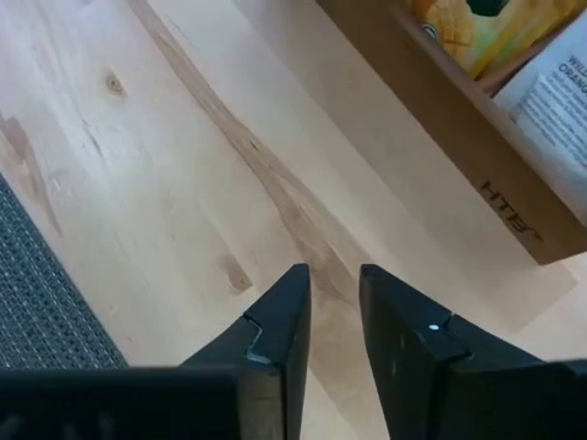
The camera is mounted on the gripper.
(1) please estimate depth for the spot at <457, 219>
No need to be exact. Answer in a sentence.
Solution: It's roughly 8 in from the lens.
(2) please estimate depth for the spot at <248, 279>
No need to be exact. Answer in a sentence.
Solution: It's roughly 8 in from the lens.
(3) please estimate depth for the spot at <506, 70>
No need to be exact. Answer in a sentence.
Solution: It's roughly 7 in from the lens.
(4) please estimate depth for the spot at <586, 241>
No need to be exact. Answer in a sentence.
Solution: It's roughly 6 in from the lens.
(5) please estimate depth for the spot at <47, 319>
No need to be exact. Answer in a sentence.
Solution: It's roughly 8 in from the lens.
(6) please estimate depth for the spot at <329, 88>
No need to be exact. Answer in a sentence.
Solution: It's roughly 9 in from the lens.
(7) If I'm looking through this camera, how far away is the spot at <537, 270>? No need to be exact. Tell me briefly.
Solution: Approximately 8 in.
(8) Please estimate how far the spot at <506, 70> lies from the spot at <248, 279>. No need to be exact. Tell me briefly.
Solution: About 6 in.
